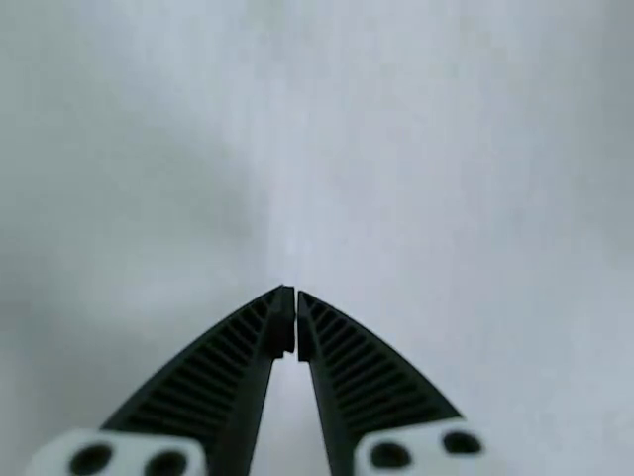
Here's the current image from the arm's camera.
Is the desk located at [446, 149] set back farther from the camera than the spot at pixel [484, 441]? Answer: Yes.
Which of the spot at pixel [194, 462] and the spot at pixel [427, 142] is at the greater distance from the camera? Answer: The spot at pixel [427, 142].
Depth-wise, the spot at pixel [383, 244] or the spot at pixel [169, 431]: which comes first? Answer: The spot at pixel [169, 431].
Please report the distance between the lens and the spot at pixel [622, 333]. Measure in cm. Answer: 15.5 centimetres.
